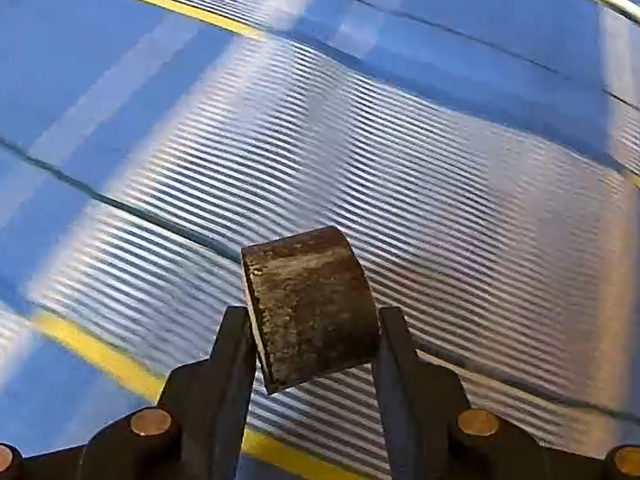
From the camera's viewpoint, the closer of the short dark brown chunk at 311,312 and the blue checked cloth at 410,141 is the short dark brown chunk.
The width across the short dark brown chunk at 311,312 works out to 1.0 inches.
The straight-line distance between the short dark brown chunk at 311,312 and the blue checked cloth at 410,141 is 4.5 inches.
